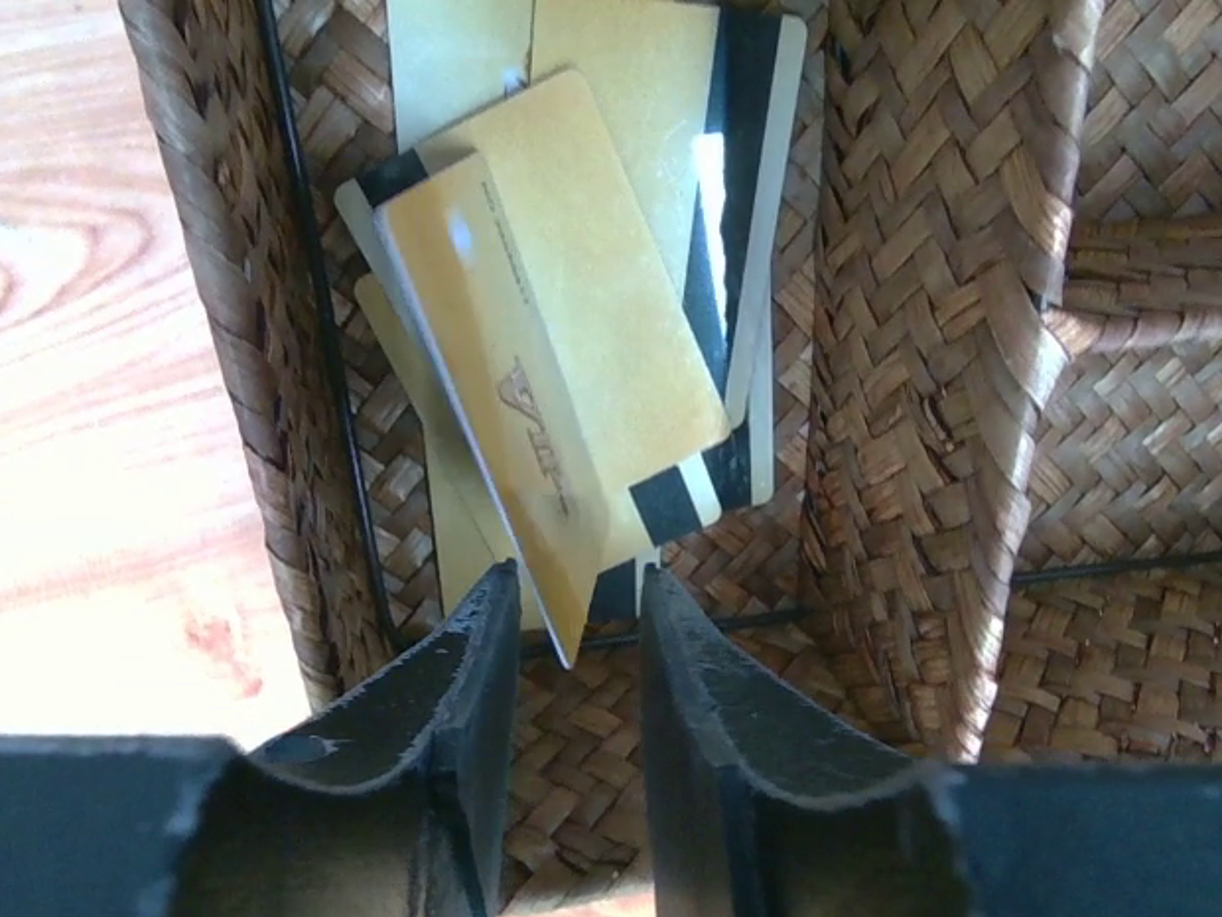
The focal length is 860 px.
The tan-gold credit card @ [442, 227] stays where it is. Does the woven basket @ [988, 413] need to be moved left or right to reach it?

left

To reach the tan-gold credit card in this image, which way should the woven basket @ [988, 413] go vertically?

up

